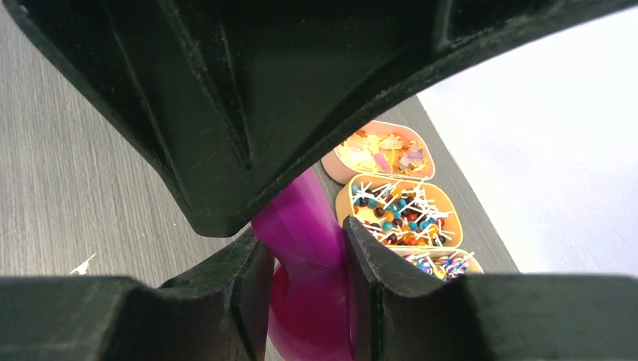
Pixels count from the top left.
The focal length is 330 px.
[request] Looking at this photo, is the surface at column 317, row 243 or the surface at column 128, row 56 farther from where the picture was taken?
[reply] the surface at column 317, row 243
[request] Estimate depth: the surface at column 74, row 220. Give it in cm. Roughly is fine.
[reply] 29 cm
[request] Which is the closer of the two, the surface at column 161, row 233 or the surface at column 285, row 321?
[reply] the surface at column 285, row 321
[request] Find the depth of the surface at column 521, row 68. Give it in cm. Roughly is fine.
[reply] 55 cm
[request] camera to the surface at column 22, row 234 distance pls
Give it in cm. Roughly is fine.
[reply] 26 cm
